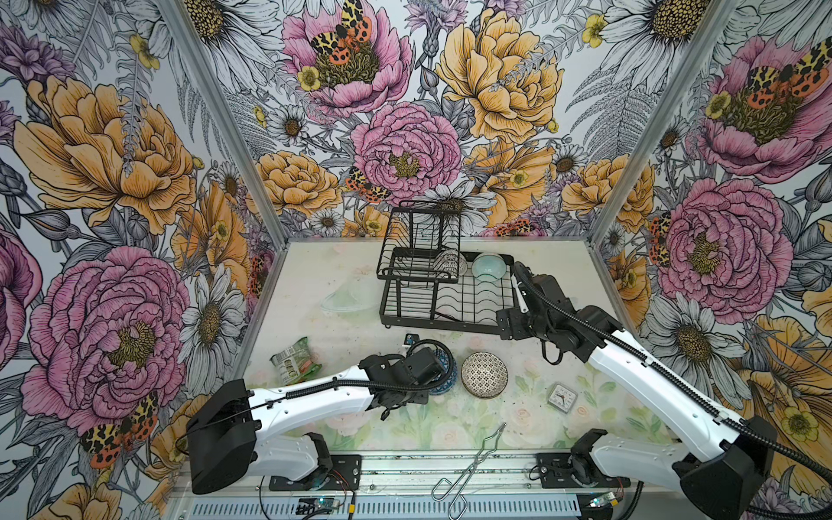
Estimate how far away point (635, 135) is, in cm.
97.4
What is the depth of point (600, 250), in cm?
126.2
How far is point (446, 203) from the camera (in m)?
1.162
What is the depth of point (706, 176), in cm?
78.9
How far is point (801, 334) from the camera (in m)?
0.595
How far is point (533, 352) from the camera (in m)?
0.965
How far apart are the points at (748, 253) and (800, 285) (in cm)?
11.3
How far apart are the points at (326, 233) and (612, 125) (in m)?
1.012
